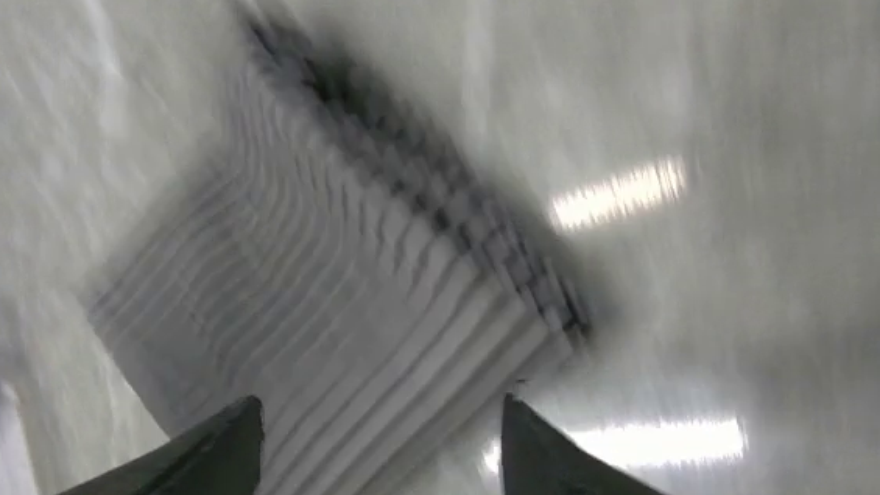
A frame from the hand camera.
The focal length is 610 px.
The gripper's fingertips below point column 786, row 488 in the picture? No.
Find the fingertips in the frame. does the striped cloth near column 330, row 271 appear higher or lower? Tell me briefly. The striped cloth near column 330, row 271 is higher in the frame.
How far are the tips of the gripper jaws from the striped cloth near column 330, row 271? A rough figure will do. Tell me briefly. Estimated at 118mm.
